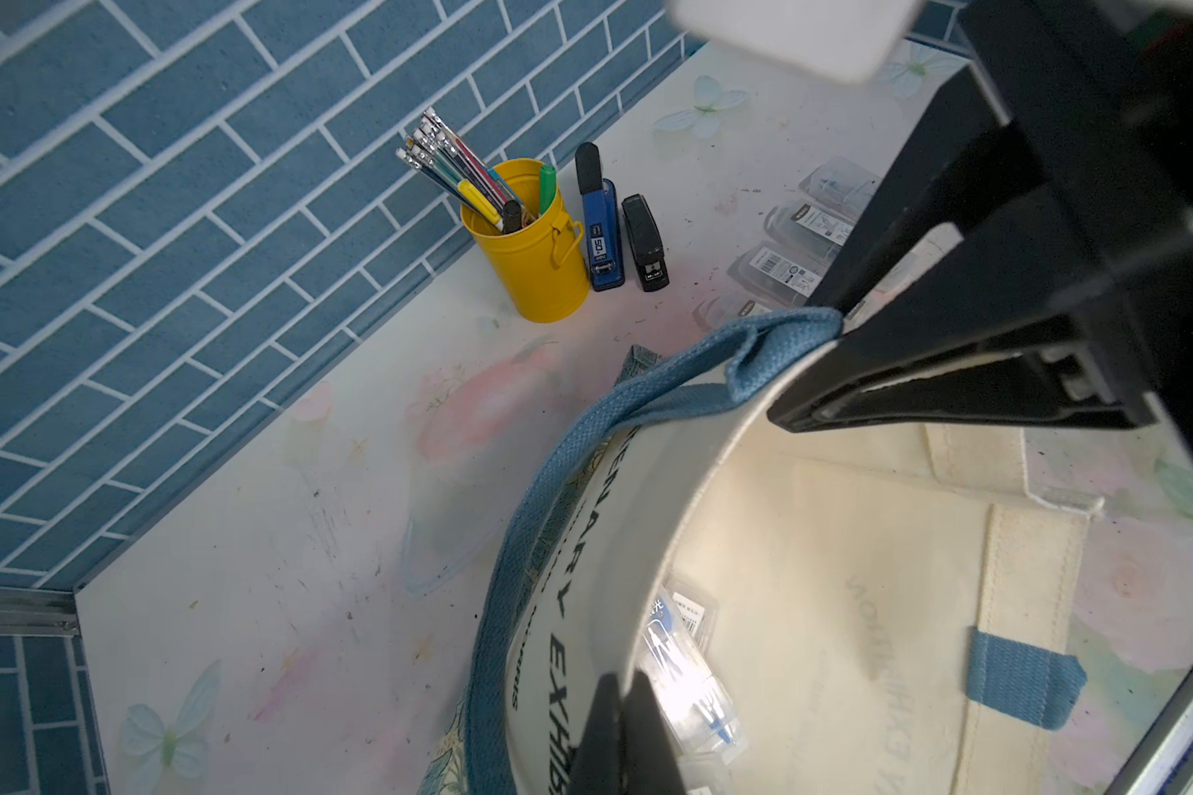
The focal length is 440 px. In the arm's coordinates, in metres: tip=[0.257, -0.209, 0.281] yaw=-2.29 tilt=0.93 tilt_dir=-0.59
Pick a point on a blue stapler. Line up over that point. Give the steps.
Blue stapler: pixel (603, 234)
Spot straight below the gripper: (623, 678)
Error right in the picture: about -0.060 m
Error up in the picture: about 0.374 m
Picture right, in the arm's axes = (cos(yaw), sin(yaw)) = (cos(-2.29), sin(-2.29)) = (-0.659, -0.752)
Picture up, in the arm's axes = (-sin(yaw), cos(yaw)) = (0.752, -0.659)
Move = error right * picture right + error up * picture up = -0.060 * (-0.659, -0.752) + 0.374 * (0.752, -0.659) = (0.321, -0.201) m
Target = tip + move = (0.257, -0.209) + (0.321, -0.201) = (0.578, -0.410) m
Distance to move = sqrt(0.321^2 + (-0.201)^2) = 0.379 m
Lined up before the move (within 0.02 m)? 0.379 >= 0.02, so no
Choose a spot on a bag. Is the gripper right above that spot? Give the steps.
Bag: pixel (828, 585)
Spot straight below the gripper: (623, 678)
Error right in the picture: about 0.082 m
Error up in the picture: about 0.034 m
Picture right, in the arm's axes = (cos(yaw), sin(yaw)) = (cos(-2.29), sin(-2.29)) = (-0.659, -0.752)
Picture up, in the arm's axes = (-sin(yaw), cos(yaw)) = (0.752, -0.659)
Move = error right * picture right + error up * picture up = 0.082 * (-0.659, -0.752) + 0.034 * (0.752, -0.659) = (-0.028, -0.084) m
Target = tip + move = (0.257, -0.209) + (-0.028, -0.084) = (0.229, -0.293) m
Distance to move = sqrt((-0.028)^2 + (-0.084)^2) = 0.089 m
Lined up (within 0.02 m)? 0.089 >= 0.02, so no
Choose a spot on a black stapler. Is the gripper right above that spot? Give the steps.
Black stapler: pixel (644, 244)
Spot straight below the gripper: (623, 678)
Error right in the picture: about -0.018 m, ignoring height (the point only appears right of the landing spot because of the viewpoint)
Error up in the picture: about 0.351 m
Picture right, in the arm's axes = (cos(yaw), sin(yaw)) = (cos(-2.29), sin(-2.29)) = (-0.659, -0.752)
Picture up, in the arm's axes = (-sin(yaw), cos(yaw)) = (0.752, -0.659)
Move = error right * picture right + error up * picture up = -0.018 * (-0.659, -0.752) + 0.351 * (0.752, -0.659) = (0.276, -0.218) m
Target = tip + move = (0.257, -0.209) + (0.276, -0.218) = (0.533, -0.427) m
Distance to move = sqrt(0.276^2 + (-0.218)^2) = 0.352 m
Lined up (within 0.02 m)? 0.352 >= 0.02, so no
